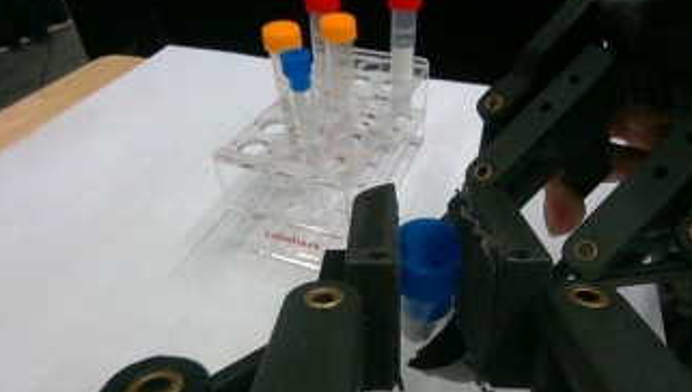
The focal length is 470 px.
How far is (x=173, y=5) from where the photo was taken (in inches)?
50.98

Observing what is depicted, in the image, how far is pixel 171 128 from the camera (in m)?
0.424

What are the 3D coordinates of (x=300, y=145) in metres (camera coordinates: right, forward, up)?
(-0.025, 0.271, 0.029)

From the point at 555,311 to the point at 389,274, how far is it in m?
0.026

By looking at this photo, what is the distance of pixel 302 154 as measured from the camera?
264 millimetres

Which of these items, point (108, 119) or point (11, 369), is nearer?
point (11, 369)

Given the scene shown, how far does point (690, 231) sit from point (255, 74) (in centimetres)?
46.1

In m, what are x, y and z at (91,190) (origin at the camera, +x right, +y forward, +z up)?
(-0.187, 0.361, 0.004)

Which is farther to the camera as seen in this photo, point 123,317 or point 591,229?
point 123,317

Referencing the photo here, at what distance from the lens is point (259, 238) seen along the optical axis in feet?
1.019

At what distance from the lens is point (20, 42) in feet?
7.072

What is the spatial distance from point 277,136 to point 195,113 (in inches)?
7.77

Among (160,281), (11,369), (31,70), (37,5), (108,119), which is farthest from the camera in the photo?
(37,5)

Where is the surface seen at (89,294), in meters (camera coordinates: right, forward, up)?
(-0.149, 0.284, -0.058)

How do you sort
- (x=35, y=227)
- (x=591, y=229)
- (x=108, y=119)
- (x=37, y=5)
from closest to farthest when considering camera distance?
(x=591, y=229) < (x=35, y=227) < (x=108, y=119) < (x=37, y=5)

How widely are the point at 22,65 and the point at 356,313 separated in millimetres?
2436

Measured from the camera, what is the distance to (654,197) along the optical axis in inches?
3.72

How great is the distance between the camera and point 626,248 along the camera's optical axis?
96 millimetres

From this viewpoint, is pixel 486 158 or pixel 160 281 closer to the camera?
pixel 486 158

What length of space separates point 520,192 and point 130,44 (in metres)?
1.501

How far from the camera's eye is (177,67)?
1.698 ft

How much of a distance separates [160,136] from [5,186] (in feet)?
0.377

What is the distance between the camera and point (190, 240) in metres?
0.315
